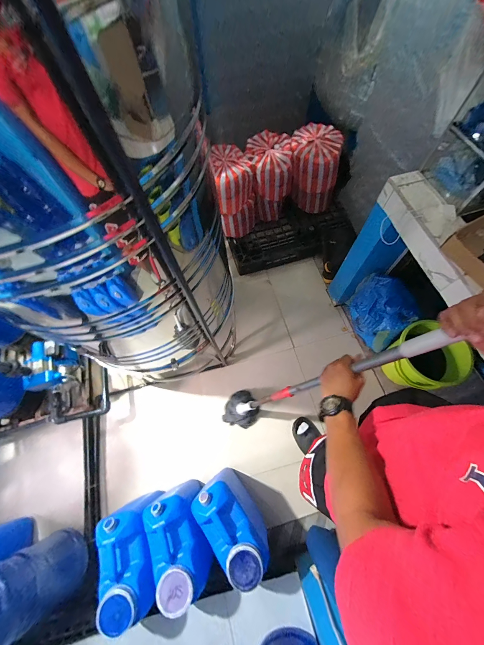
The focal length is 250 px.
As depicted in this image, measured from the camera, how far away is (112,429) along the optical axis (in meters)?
1.345

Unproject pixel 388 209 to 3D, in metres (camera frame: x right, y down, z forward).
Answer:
(0.563, -0.436, 0.962)

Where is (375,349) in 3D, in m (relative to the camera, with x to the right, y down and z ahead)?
(0.755, 0.155, 1.410)

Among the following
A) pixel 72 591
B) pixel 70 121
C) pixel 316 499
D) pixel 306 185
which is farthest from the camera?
pixel 306 185

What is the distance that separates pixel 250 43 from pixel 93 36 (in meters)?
1.563

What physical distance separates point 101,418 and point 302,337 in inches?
48.67

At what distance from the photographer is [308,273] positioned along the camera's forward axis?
1735 mm

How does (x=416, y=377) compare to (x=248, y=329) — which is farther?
(x=248, y=329)

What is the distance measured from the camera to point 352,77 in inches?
53.06

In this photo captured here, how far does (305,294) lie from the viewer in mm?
1718

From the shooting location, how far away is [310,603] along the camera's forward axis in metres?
0.872

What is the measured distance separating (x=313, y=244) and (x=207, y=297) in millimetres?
981

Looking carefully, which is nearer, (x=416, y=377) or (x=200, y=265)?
(x=200, y=265)

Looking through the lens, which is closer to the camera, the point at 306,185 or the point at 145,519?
the point at 145,519

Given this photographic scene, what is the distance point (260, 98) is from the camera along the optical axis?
1.690 meters

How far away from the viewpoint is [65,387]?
4.109 ft

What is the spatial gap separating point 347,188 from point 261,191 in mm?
570

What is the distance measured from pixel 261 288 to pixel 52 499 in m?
1.634

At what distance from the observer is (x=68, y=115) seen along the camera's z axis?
0.415 metres

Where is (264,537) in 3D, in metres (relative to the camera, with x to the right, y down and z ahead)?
(0.084, 0.809, 0.941)

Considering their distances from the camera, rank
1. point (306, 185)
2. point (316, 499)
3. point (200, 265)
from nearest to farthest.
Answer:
point (316, 499), point (200, 265), point (306, 185)

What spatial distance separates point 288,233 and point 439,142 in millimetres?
969

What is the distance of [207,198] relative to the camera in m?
0.741
